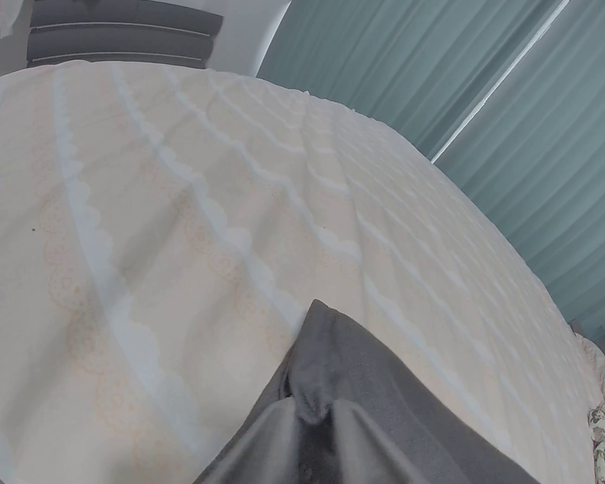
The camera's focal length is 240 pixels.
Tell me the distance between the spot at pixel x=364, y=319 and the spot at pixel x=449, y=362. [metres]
Approx. 0.09 m.
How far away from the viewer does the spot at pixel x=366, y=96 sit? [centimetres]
Approx. 144 cm.
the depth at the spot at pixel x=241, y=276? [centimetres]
Approx. 13 cm.
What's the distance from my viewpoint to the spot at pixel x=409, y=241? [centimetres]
Approx. 27 cm.
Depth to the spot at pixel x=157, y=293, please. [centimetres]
Approx. 11 cm.
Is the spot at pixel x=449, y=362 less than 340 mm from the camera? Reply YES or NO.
YES.
